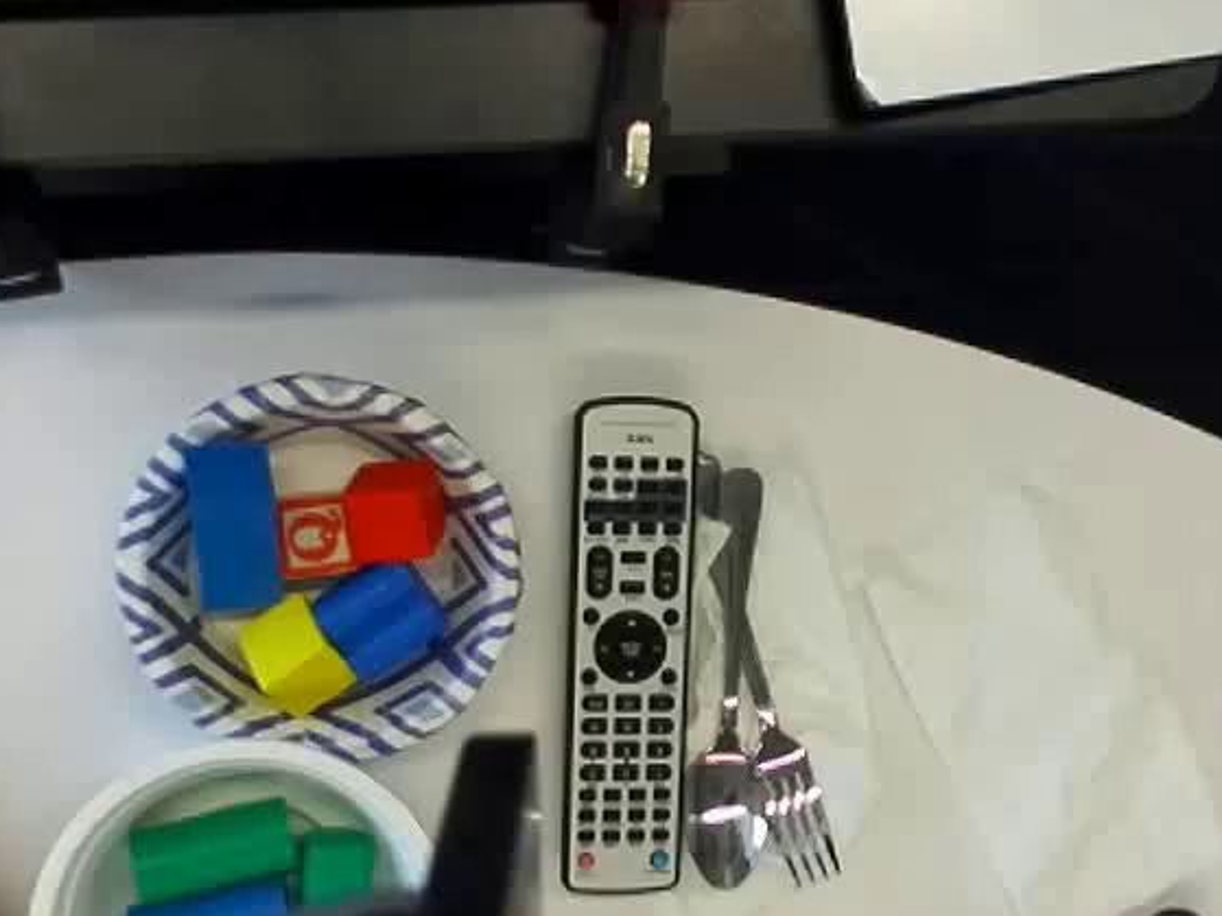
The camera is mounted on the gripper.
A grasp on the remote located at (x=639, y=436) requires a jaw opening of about 4.9 cm.
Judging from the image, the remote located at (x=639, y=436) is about 20.5 cm long.
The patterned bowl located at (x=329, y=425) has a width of 15.2 cm.
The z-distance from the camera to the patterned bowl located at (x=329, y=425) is 61.8 cm.
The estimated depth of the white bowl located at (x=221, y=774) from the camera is 62.1 cm.
